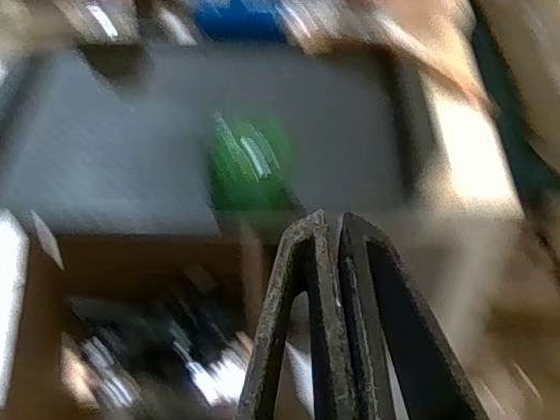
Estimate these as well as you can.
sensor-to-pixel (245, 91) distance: 28.4 inches
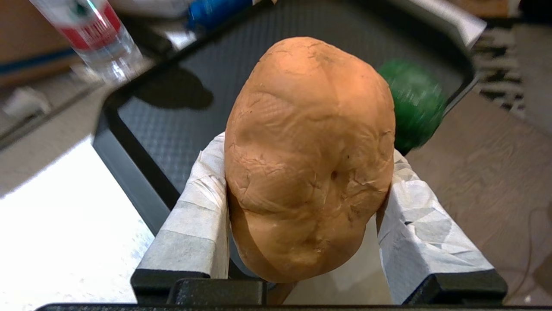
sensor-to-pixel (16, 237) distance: 12.1 inches
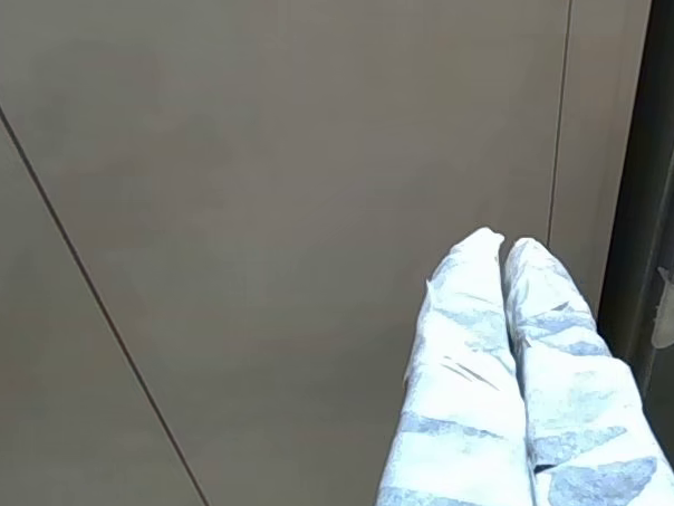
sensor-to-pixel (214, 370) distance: 34.4 inches
